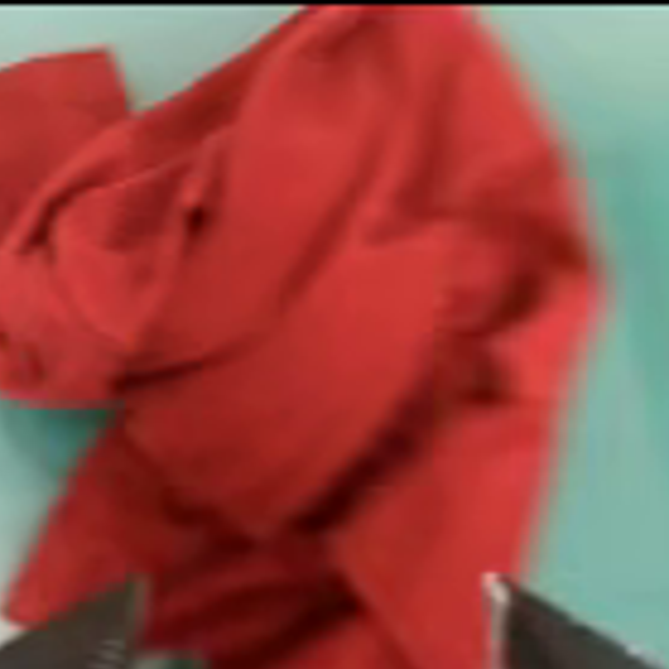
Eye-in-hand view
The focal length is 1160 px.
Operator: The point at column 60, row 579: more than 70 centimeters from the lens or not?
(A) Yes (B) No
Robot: B
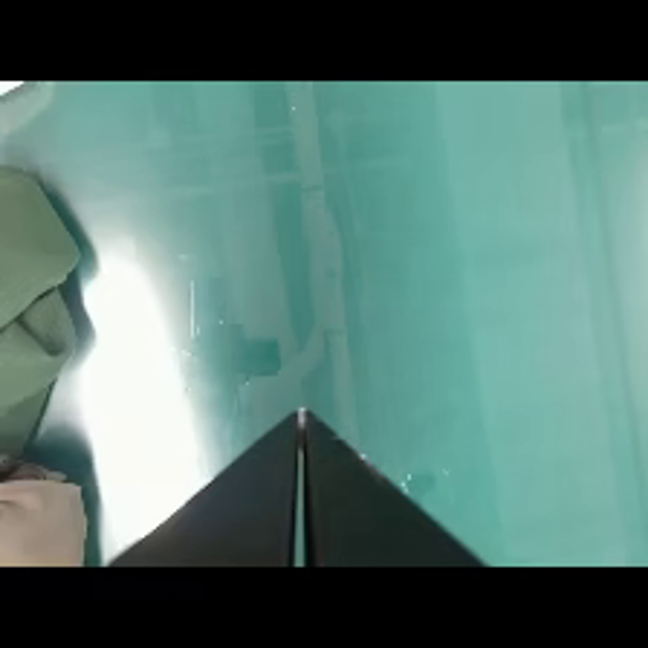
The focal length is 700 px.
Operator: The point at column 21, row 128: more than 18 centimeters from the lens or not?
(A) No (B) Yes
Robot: B
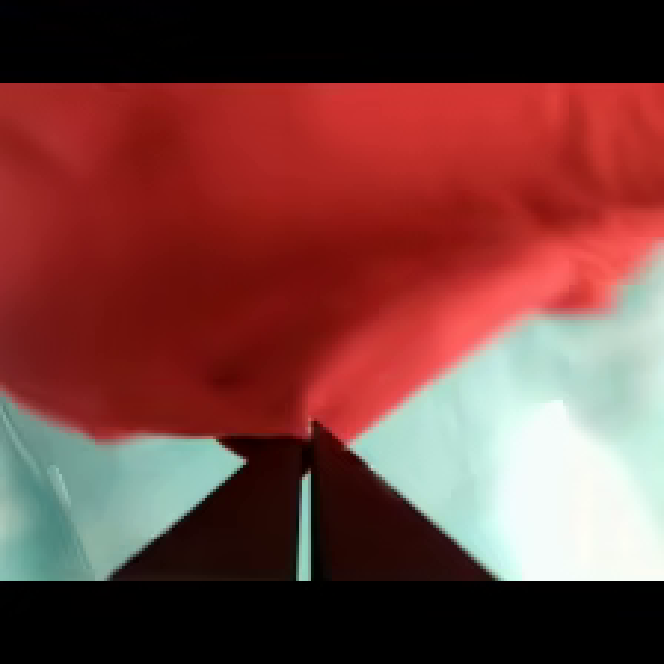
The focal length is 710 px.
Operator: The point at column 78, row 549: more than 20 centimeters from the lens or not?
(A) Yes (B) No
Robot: A
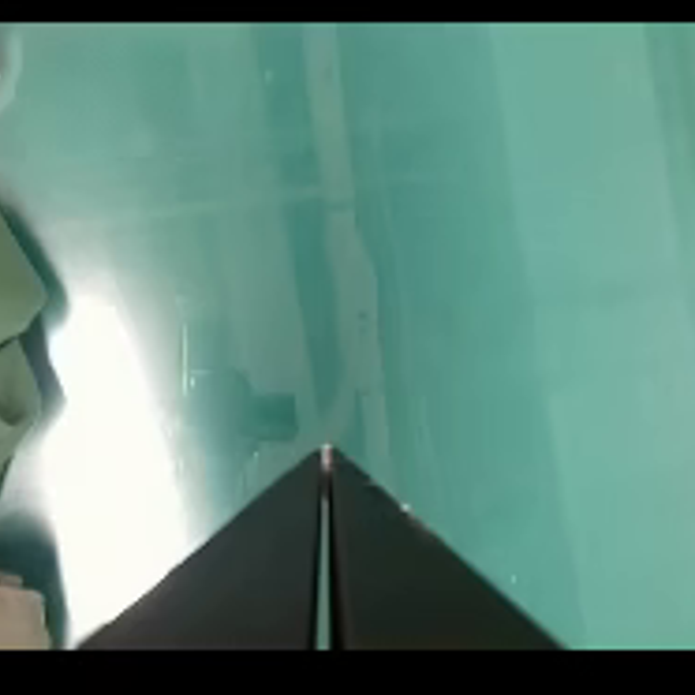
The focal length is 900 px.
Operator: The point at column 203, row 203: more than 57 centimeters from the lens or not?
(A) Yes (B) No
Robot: B
